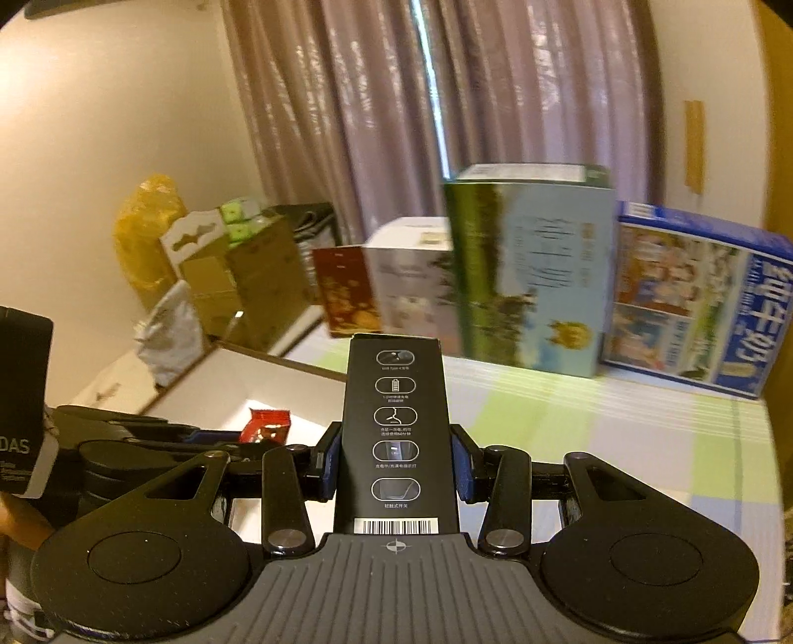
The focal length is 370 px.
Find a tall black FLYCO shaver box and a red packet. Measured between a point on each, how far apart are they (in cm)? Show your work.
Tall black FLYCO shaver box: pixel (395, 463), depth: about 11.6 cm
Red packet: pixel (268, 423), depth: about 24.5 cm
Difference in the image plane: about 9.1 cm
Depth difference = 24.5 - 11.6 = 12.9 cm
Straight-line distance = sqrt(difference in the image plane^2 + depth difference^2) = sqrt(9.1^2 + 12.9^2) = 15.8 cm
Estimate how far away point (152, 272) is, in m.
1.289
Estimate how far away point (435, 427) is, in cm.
12.7
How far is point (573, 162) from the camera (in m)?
1.061
